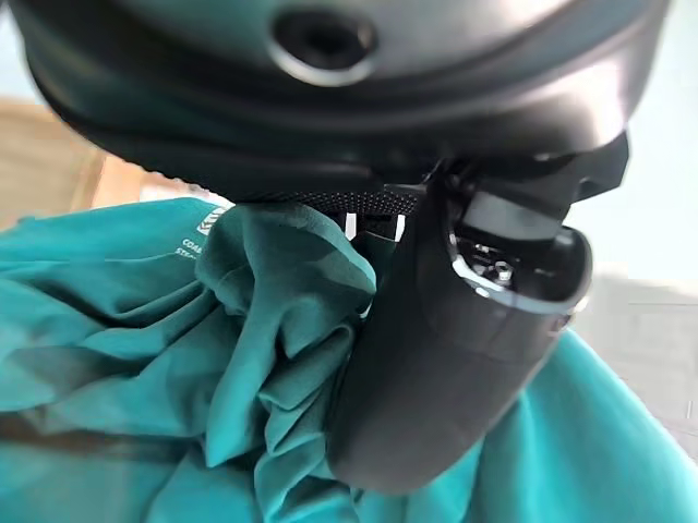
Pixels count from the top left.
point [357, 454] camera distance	3.3 in
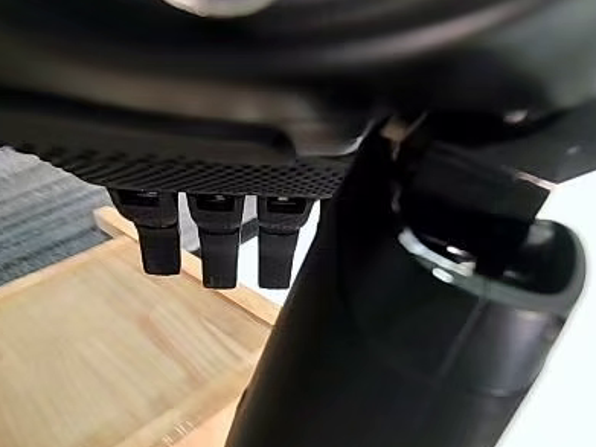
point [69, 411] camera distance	13.9 in
